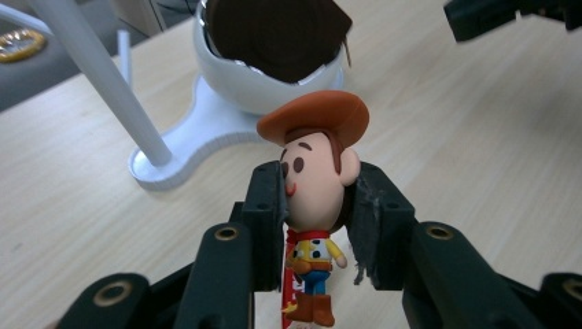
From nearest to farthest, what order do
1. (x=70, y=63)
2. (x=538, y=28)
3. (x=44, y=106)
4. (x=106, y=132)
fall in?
(x=106, y=132) < (x=44, y=106) < (x=538, y=28) < (x=70, y=63)

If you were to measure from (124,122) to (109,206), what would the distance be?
0.278ft

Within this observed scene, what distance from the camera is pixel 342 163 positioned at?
0.095m

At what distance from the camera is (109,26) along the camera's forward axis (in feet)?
5.763

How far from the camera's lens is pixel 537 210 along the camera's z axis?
0.232 m

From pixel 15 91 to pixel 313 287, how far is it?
1906mm

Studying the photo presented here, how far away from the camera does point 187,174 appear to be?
273 millimetres

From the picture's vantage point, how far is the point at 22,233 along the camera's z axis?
0.250 m

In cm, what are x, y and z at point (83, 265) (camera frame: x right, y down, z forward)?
(-16.2, 7.8, 22.9)

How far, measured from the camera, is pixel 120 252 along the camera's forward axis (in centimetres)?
23.4

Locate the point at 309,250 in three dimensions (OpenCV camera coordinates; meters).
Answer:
(0.006, 0.026, 0.090)

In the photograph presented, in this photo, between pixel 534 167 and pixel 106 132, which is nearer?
pixel 534 167

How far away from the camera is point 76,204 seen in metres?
0.265

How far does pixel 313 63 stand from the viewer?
259 millimetres

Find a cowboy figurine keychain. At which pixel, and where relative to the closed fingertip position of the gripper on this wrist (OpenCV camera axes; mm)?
(316, 206), offset (-2, 5, -23)

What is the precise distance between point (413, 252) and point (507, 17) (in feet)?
0.792

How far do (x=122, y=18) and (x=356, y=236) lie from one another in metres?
2.127

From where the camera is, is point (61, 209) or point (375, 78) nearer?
point (61, 209)
